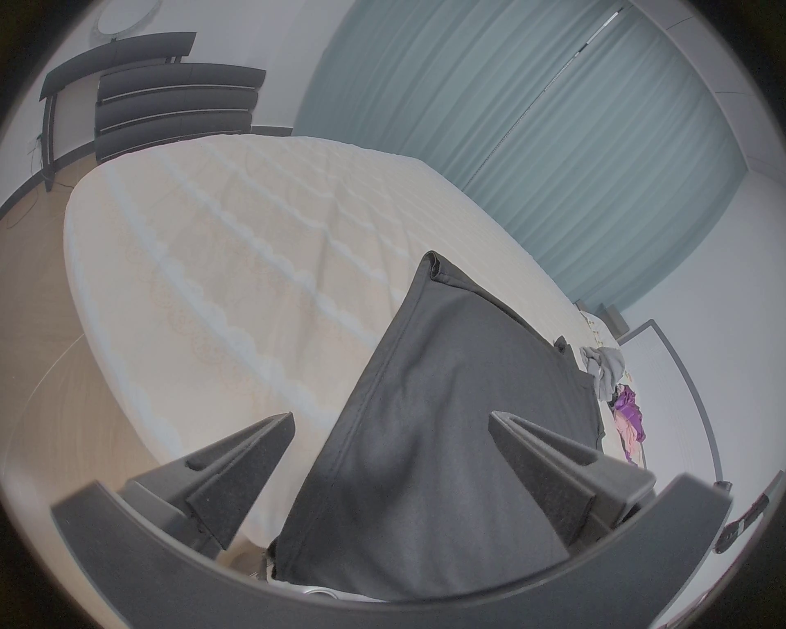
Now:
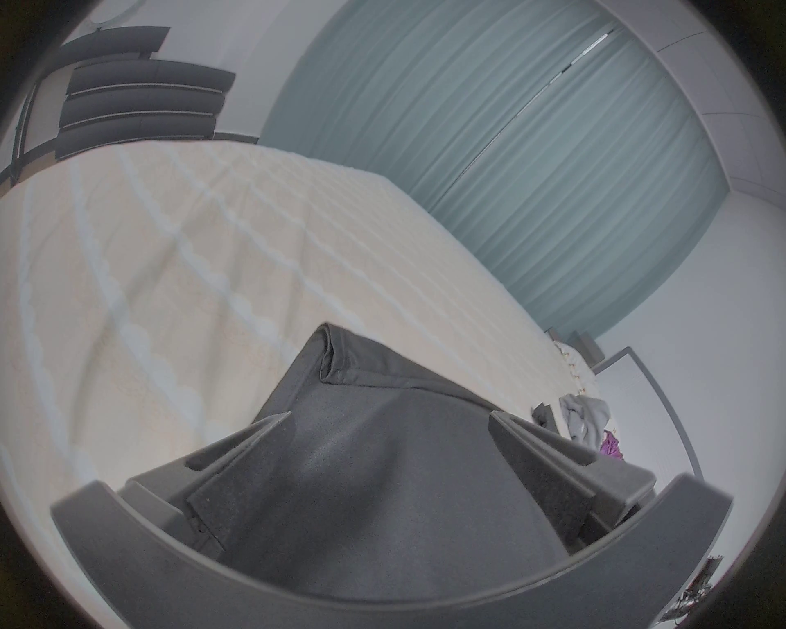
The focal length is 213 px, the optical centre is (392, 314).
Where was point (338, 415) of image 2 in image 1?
[446, 293]
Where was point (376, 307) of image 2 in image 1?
[447, 252]
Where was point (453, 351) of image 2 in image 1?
[495, 287]
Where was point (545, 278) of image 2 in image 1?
[570, 252]
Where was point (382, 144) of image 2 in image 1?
[413, 130]
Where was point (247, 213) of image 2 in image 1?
[359, 191]
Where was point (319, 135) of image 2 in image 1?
[351, 124]
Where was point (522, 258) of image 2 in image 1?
[548, 233]
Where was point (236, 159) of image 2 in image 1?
[326, 153]
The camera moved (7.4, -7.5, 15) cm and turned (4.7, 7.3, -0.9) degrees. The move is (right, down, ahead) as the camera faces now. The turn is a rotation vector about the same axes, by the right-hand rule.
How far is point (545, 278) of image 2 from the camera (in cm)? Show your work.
Match in image 1: (570, 252)
Lens distortion: too large to triangulate
Depth ~ 133.1 cm
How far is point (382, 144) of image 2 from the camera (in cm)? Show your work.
Match in image 1: (413, 130)
Lens distortion: too large to triangulate
Depth ~ 121.0 cm
